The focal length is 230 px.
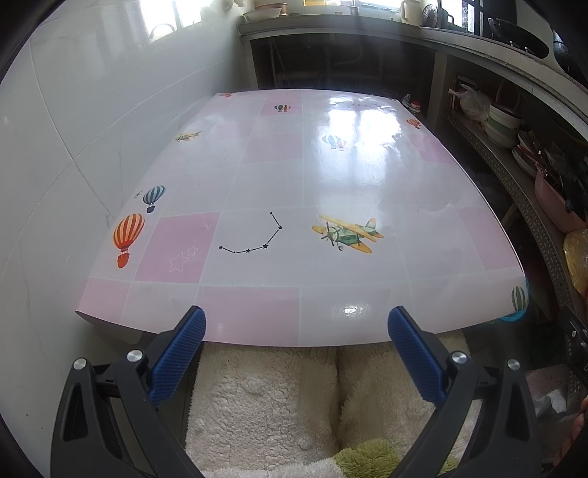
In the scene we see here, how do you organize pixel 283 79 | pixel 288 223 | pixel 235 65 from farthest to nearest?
pixel 283 79, pixel 235 65, pixel 288 223

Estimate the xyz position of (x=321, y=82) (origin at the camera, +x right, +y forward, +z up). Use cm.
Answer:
(18.7, 125.3, 113.6)

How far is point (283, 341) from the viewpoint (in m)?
0.17

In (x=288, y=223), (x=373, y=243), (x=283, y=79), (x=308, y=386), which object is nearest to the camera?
(x=308, y=386)

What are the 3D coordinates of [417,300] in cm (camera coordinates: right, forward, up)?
(10.7, 17.2, -4.6)

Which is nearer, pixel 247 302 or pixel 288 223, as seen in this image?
pixel 247 302

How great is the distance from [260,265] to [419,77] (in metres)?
1.61

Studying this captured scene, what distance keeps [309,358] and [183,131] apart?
0.53 meters

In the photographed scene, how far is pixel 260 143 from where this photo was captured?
1.160 ft

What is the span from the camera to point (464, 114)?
2.300ft

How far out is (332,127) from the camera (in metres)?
0.38

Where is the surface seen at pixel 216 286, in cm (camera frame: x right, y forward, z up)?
(-7.2, 19.9, -3.6)

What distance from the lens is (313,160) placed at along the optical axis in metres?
0.31

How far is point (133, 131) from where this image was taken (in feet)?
1.13

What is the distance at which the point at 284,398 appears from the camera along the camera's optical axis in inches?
6.07

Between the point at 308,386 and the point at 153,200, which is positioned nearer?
the point at 308,386

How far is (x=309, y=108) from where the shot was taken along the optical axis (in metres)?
0.45

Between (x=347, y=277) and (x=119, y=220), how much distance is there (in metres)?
0.34

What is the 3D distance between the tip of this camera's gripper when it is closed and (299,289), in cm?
6.0

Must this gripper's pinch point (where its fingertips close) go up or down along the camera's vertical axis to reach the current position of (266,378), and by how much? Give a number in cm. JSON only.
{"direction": "down", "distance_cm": 7.2}

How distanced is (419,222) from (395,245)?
4.9 cm

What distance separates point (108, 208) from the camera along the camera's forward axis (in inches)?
12.35

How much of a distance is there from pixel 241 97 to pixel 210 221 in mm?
514

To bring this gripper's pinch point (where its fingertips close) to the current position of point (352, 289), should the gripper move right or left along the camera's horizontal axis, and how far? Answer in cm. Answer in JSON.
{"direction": "right", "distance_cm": 5.0}

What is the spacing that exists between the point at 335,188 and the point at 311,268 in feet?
0.38

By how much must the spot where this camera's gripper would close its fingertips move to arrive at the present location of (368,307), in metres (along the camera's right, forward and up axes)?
(0.062, 0.044, -0.014)

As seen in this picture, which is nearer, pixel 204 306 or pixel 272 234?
pixel 204 306
